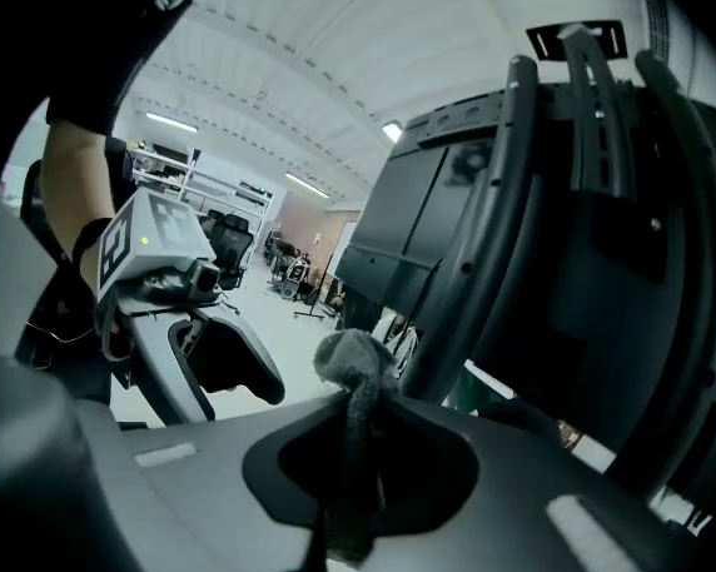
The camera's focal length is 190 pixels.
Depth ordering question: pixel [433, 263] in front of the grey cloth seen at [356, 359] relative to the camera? no
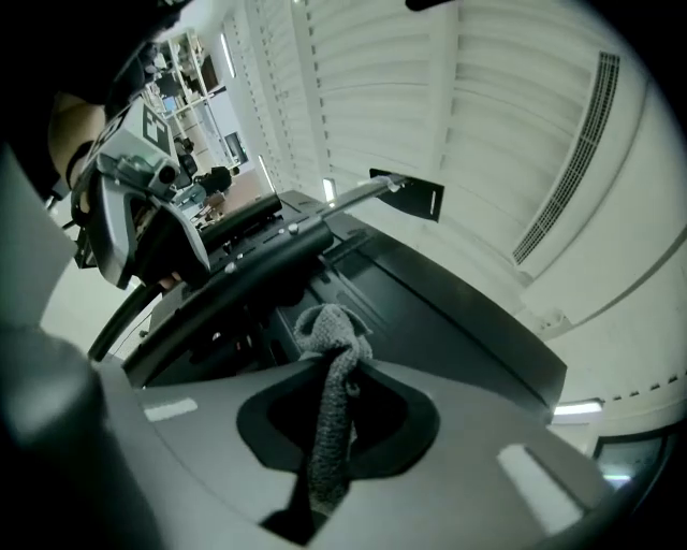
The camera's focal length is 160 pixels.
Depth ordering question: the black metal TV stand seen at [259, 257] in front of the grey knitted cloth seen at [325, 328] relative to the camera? no
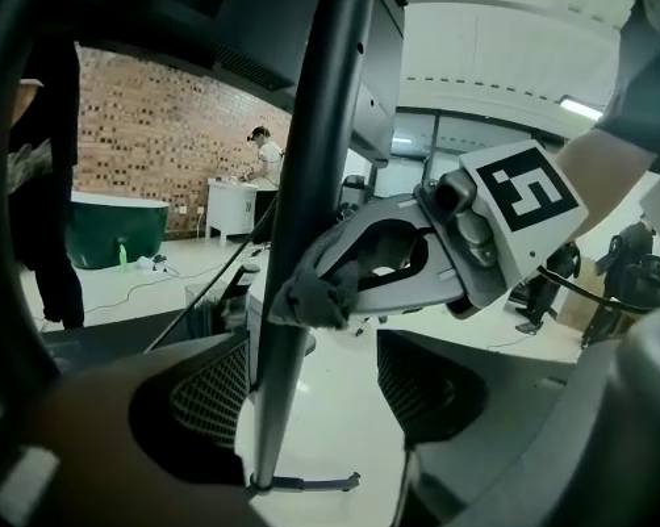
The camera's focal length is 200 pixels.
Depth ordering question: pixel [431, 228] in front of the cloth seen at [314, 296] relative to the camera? no
